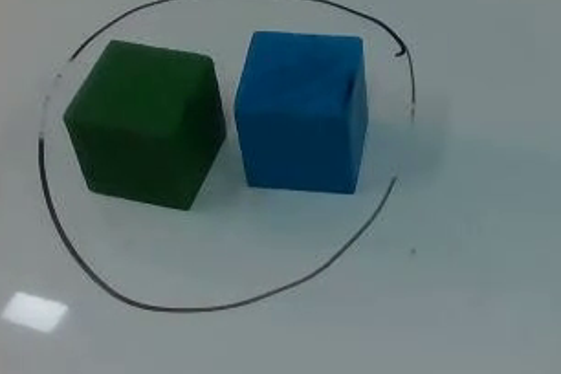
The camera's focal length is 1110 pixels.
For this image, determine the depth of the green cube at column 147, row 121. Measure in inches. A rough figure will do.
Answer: 18
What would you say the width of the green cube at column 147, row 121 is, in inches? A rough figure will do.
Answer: 3
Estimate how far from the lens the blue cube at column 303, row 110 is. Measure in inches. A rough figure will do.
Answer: 18
